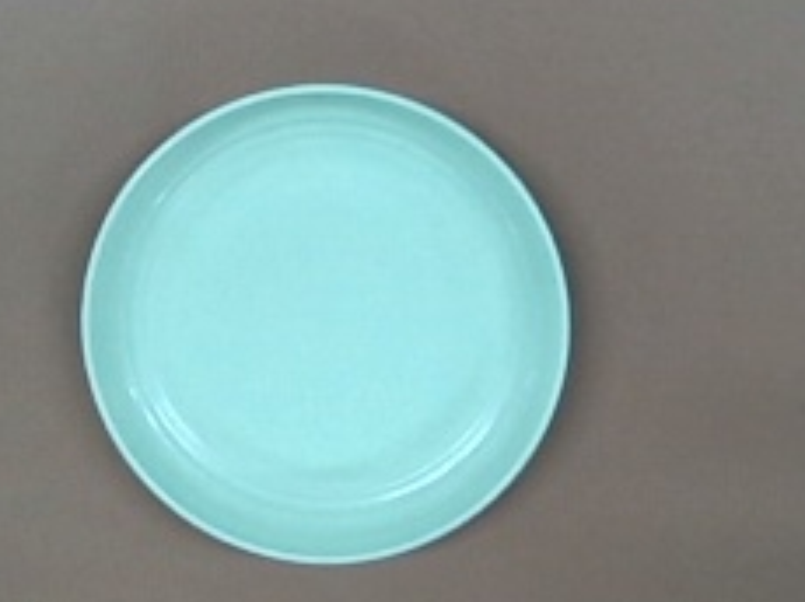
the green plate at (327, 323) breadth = 20.0 centimetres.
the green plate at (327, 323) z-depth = 57.0 centimetres.
